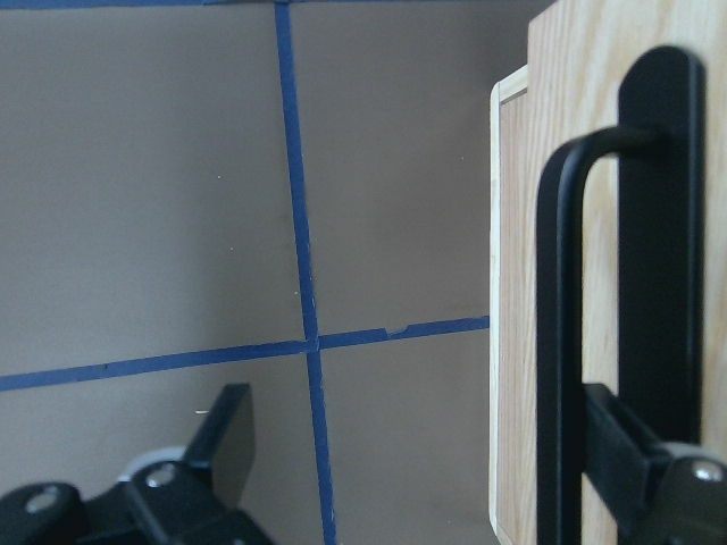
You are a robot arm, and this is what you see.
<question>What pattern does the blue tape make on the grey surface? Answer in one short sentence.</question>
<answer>The blue tape forms a grid of crossing lines.</answer>
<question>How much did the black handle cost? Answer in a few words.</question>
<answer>Can't tell from the photo.</answer>
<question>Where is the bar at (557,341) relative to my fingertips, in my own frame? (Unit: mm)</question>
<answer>The fingertips need to go 36 mm to the right, 25 mm up and 18 mm back.</answer>
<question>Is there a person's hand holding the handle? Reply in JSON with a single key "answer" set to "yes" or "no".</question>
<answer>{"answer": "no"}</answer>
